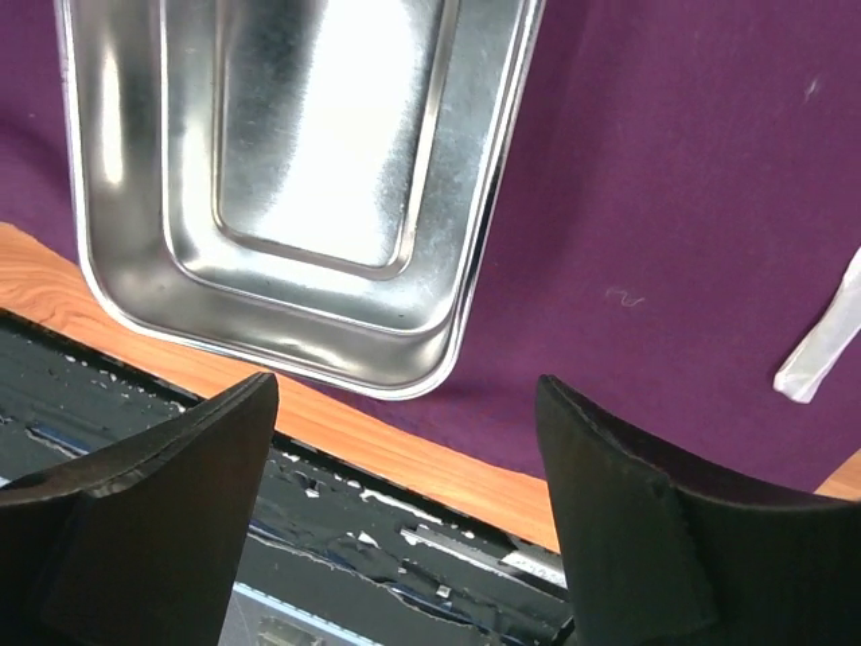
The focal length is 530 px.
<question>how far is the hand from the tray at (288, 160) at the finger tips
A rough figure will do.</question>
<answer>129 mm from the fingertips.</answer>
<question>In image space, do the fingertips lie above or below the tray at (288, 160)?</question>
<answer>The fingertips appear below the tray at (288, 160) in the 2D image.</answer>
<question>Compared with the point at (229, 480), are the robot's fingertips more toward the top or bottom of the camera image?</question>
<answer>The robot's fingertips are nearer the top of the camera image than the point at (229, 480).</answer>
